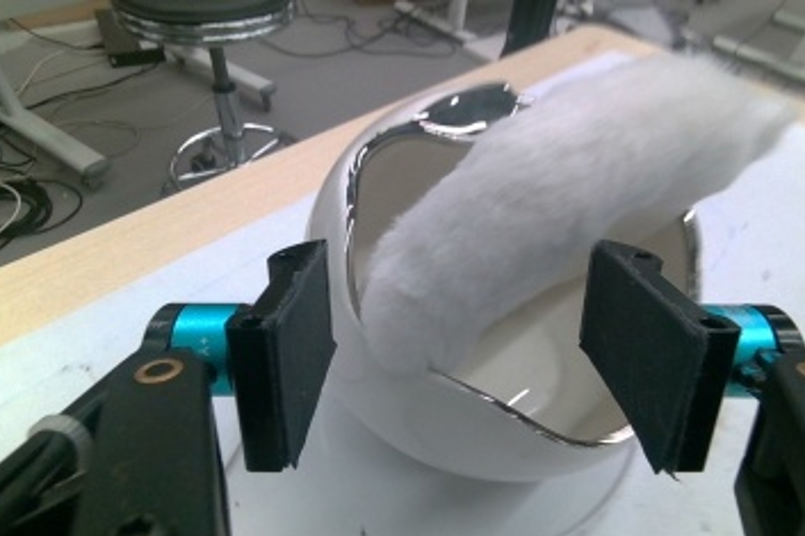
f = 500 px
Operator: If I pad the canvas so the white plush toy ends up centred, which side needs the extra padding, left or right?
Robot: right
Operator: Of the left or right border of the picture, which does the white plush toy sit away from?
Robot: left
